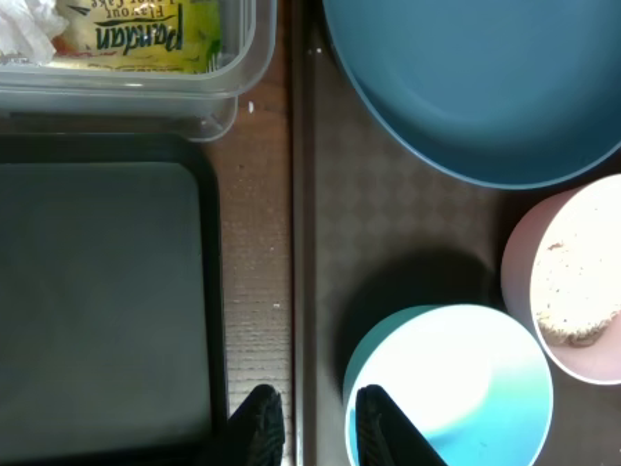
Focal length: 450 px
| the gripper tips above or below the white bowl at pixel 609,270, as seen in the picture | Below |
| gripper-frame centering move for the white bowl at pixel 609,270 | 19.3 centimeters to the right; 6.8 centimeters down |
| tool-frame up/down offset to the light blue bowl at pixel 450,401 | 13.7 centimeters down |
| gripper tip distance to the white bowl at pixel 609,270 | 27.7 centimeters |
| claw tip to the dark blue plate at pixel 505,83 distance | 25.1 centimeters |
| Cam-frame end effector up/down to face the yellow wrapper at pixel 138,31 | Up |
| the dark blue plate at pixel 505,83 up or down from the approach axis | Up |
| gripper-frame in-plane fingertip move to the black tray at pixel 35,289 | 14.3 centimeters to the left; 4.7 centimeters down |
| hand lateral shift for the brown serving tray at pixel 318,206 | 0.3 centimeters to the right |
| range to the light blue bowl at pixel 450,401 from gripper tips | 21.5 centimeters |
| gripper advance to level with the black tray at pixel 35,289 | 12.6 centimeters |
